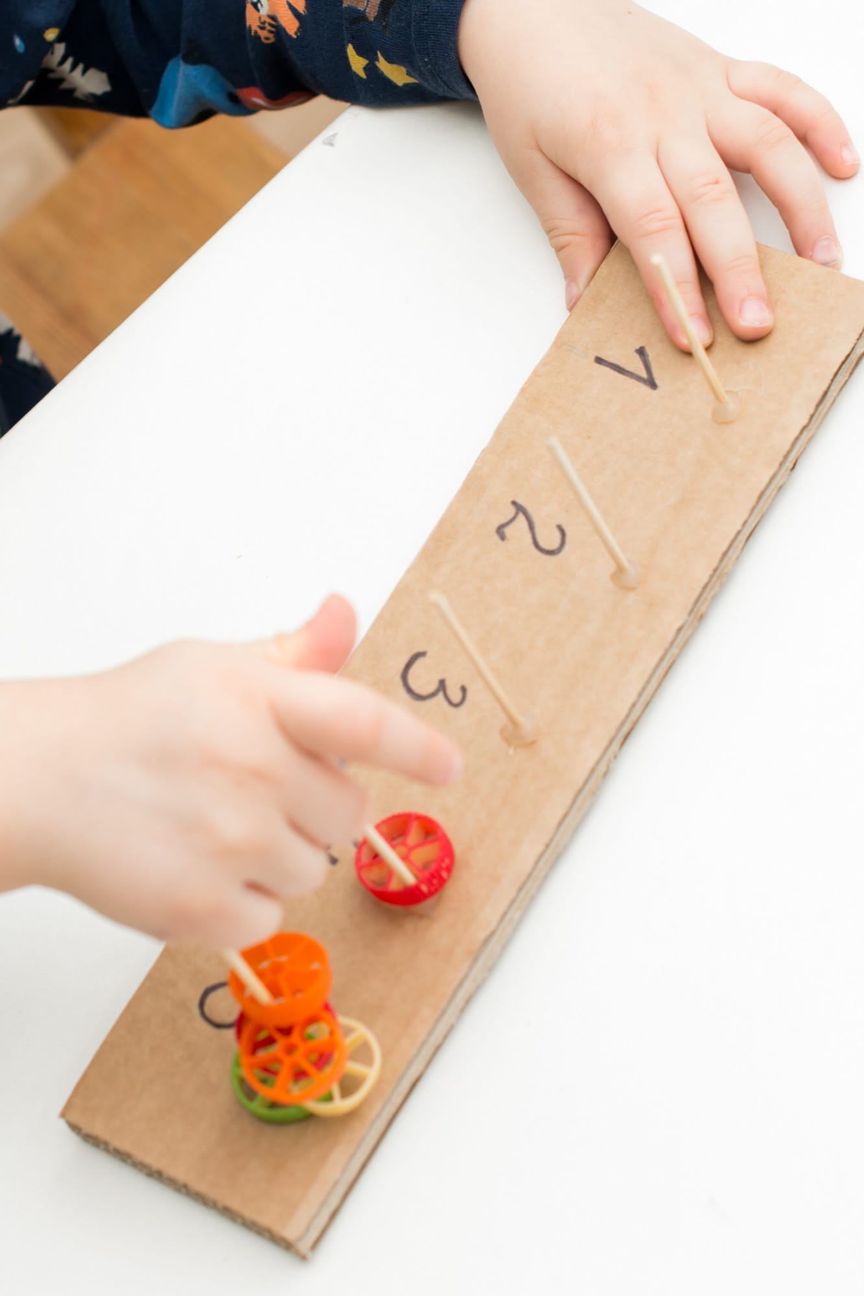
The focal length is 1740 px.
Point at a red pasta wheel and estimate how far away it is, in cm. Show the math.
Pixel: (414, 853)
Opposite edges: (366, 889), (445, 832)
Size in pixels = sqrt((445 - 366)^2 + (889 - 832)^2) = 97 px
Physical size ≈ 2.3 cm
Distance = focal length * physical size / size in pixels = 1740 * 2.3 / 97 = 41.3 cm
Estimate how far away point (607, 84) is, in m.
0.486
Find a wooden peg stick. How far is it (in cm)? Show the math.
Pixel: (697, 348)
Opposite edges: (654, 253), (732, 421)
Size in pixels = sqrt((732 - 654)^2 + (421 - 253)^2) = 185 px
Physical size ≈ 4.8 cm
Distance = focal length * physical size / size in pixels = 1740 * 4.8 / 185 = 45.1 cm
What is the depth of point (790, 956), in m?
0.398
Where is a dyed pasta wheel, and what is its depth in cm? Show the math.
Pixel: (292, 1059)
Opposite edges: (240, 1068), (347, 1048)
Size in pixels = sqrt((347 - 240)^2 + (1068 - 1048)^2) = 109 px
Physical size ≈ 2.4 cm
Distance = focal length * physical size / size in pixels = 1740 * 2.4 / 109 = 38.3 cm
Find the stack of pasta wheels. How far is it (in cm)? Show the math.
Pixel: (297, 1037)
Opposite edges: (273, 936), (317, 1114)
Size in pixels = sqrt((317 - 273)^2 + (1114 - 936)^2) = 183 px
Physical size ≈ 4.1 cm
Distance = focal length * physical size / size in pixels = 1740 * 4.1 / 183 = 39.0 cm
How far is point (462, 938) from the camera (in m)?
0.405
